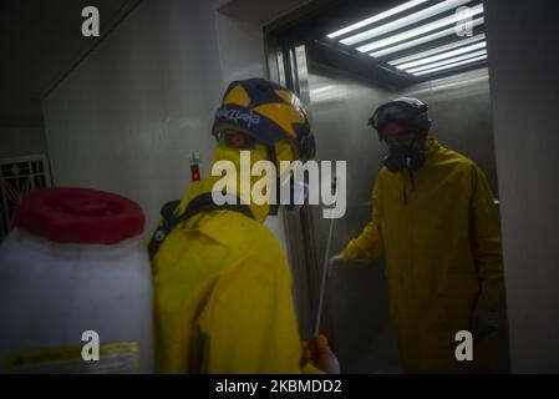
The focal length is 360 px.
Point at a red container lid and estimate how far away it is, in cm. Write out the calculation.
Location: (79, 216)
Endpoints: (15, 212), (143, 221)
Apparent span = √((143 − 15)² + (221 − 212)²) = 128 px
Actual span ≈ 24.7 cm
Depth = focal length × actual span / apparent span = 360 × 24.7 / 128 = 69.5 cm
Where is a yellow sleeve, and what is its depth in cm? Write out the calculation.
Location: (486, 242)
Endpoints: (477, 167), (492, 309)
Apparent span = √((492 − 477)² + (309 − 167)²) = 143 px
Actual span ≈ 48.2 cm
Depth = focal length × actual span / apparent span = 360 × 48.2 / 143 = 121.3 cm
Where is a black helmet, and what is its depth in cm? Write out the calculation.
Location: (402, 116)
Endpoints: (369, 120), (427, 115)
Apparent span = √((427 − 369)² + (120 − 115)²) = 58 px
Actual span ≈ 22.3 cm
Depth = focal length × actual span / apparent span = 360 × 22.3 / 58 = 138.4 cm
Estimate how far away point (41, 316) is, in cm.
63.0
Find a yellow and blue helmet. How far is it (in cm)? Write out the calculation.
Location: (265, 115)
Endpoints: (223, 96), (313, 136)
Apparent span = √((313 − 223)² + (136 − 96)²) = 98 px
Actual span ≈ 25.9 cm
Depth = focal length × actual span / apparent span = 360 × 25.9 / 98 = 95.1 cm
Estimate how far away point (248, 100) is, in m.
0.945
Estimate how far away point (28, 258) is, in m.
0.646
